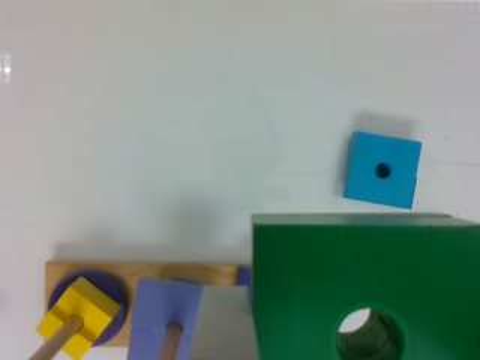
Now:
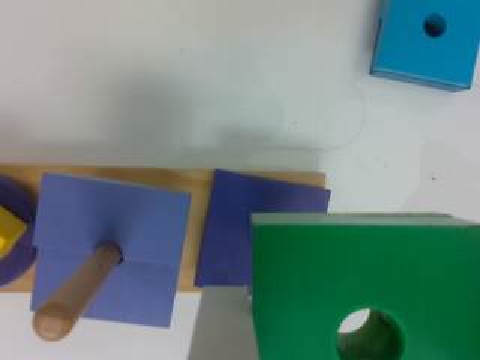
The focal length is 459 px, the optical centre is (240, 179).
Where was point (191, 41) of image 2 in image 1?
[223, 177]
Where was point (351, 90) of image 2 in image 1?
[331, 208]
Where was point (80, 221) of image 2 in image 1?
[158, 309]
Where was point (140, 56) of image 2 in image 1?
[189, 188]
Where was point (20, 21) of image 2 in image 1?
[113, 168]
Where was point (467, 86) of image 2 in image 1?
[408, 208]
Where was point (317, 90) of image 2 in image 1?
[307, 208]
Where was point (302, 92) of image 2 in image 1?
[297, 209]
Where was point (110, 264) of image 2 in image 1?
[178, 339]
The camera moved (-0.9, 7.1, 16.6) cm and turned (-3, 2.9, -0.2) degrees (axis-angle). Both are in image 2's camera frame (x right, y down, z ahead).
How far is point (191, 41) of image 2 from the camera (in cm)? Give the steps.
In image 1: (223, 177)
Lens distortion: small
With the camera's turn undone = (223, 177) rotated by (3, -2.9, 0.2) degrees = (200, 153)
Disparity in y = 153 - 41 = 112 px
Pixels from centre = 153 - 179 = -26 px
Depth = (focal length * move down - pixels from centre * move ahead) / disparity = (459 * 7.1 - (-26) * 16.6) / 112 = (3258.9 - (-431.6)) / 112 = 3690.5 / 112 = 33.0 cm
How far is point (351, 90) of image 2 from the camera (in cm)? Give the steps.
In image 1: (331, 208)
Lens distortion: small
With the camera's turn undone = (331, 208) rotated by (3, -2.9, 0.2) degrees = (307, 184)
Disparity in y = 184 - 90 = 94 px
Pixels from centre = 184 - 179 = 5 px
Depth = (focal length * move down - pixels from centre * move ahead) / disparity = (459 * 7.1 - 5 * 16.6) / 94 = (3258.9 - 83) / 94 = 3175.9 / 94 = 33.8 cm
